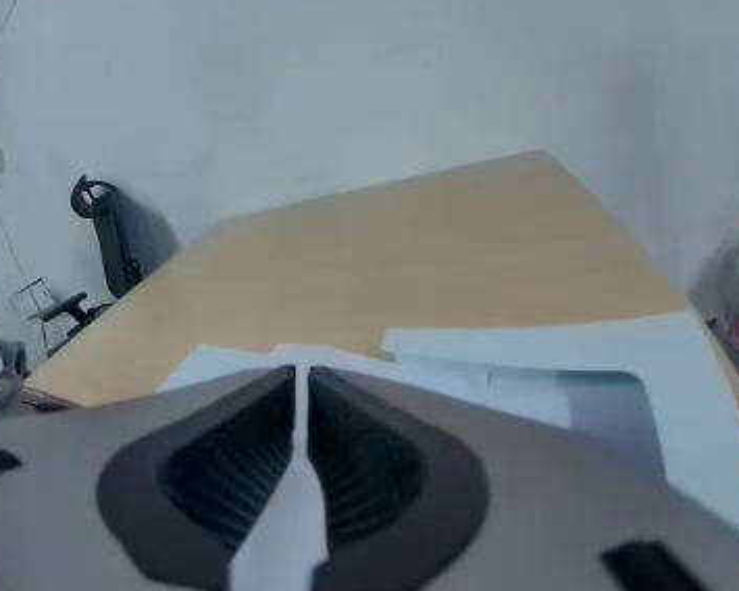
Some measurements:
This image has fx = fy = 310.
Judging from the image, how far is point (x=488, y=209) from point (x=444, y=115)?
a: 549mm
b: 295mm

b

what depth is point (x=444, y=115) at
a: 661mm
b: 449mm

a

What is the true 3D distance from point (x=525, y=186) to point (x=536, y=321)?
a: 347mm
b: 214mm

a

Find the distance between point (x=167, y=61) and point (x=82, y=244).
a: 1202mm
b: 1933mm

a

Where along the depth axis is point (x=26, y=171), counting from the camera?
a: 573mm
b: 1036mm

b

Which is nearer to the camera, would you say: point (x=488, y=209) or point (x=82, y=244)?
a: point (x=82, y=244)
b: point (x=488, y=209)

b

Need to know if point (x=536, y=321) is further from the camera than point (x=167, y=61).
a: No
b: Yes

a

